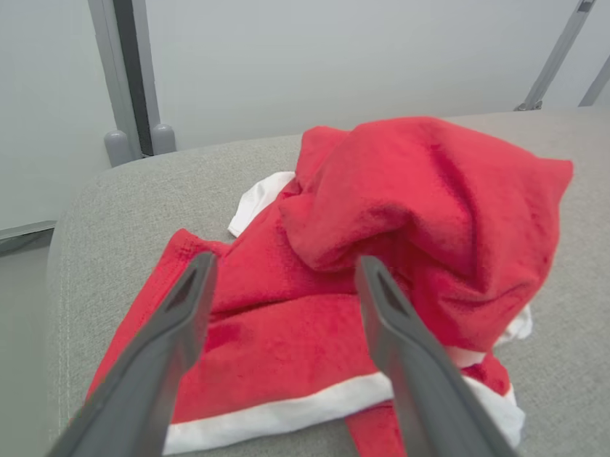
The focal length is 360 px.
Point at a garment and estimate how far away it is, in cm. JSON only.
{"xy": [412, 192], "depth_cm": 14.3}
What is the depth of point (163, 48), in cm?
56.3
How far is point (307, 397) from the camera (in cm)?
14.6
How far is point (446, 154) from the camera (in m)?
0.148
